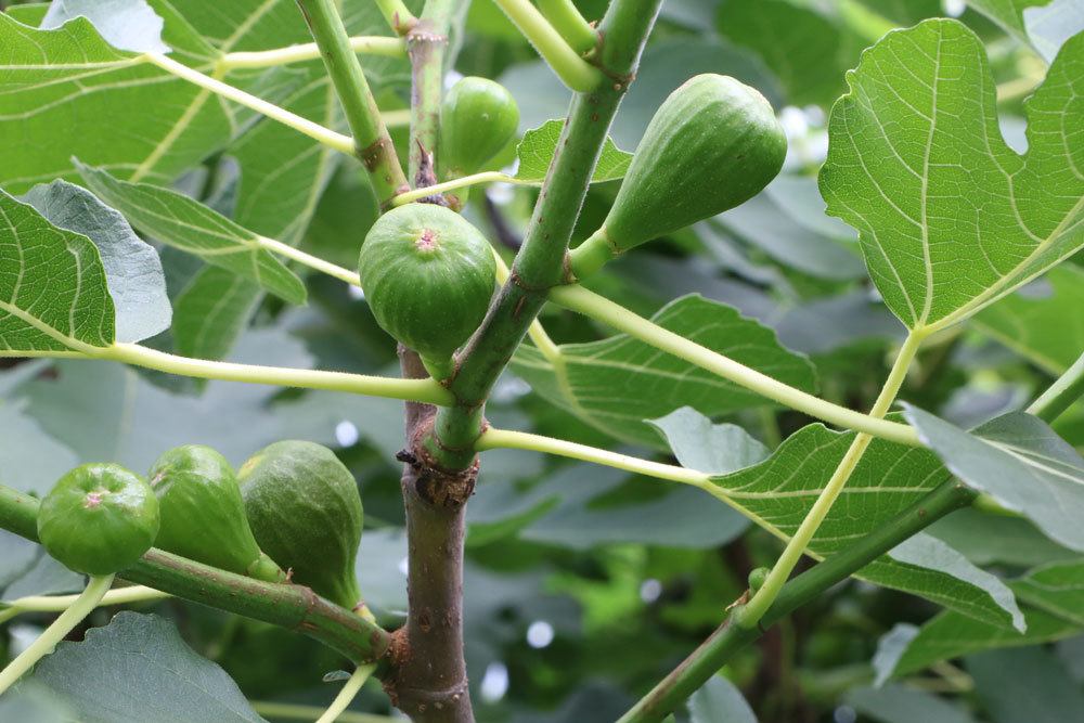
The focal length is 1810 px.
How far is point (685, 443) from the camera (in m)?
0.48
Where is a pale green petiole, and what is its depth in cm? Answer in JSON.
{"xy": [829, 490], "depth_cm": 44.9}
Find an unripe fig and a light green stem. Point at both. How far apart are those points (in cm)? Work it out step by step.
Unripe fig: at (689, 165), depth: about 40.6 cm
Light green stem: at (725, 366), depth: about 41.0 cm
Offset across the image: about 4.6 cm
Depth offset = 41.0 - 40.6 = 0.4 cm
Distance = sqrt(offset across the image^2 + depth offset^2) = sqrt(4.6^2 + 0.4^2) = 4.6 cm
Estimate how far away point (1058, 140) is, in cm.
41.1
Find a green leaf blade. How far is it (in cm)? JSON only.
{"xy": [863, 515], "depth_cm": 46.3}
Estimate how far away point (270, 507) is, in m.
0.47
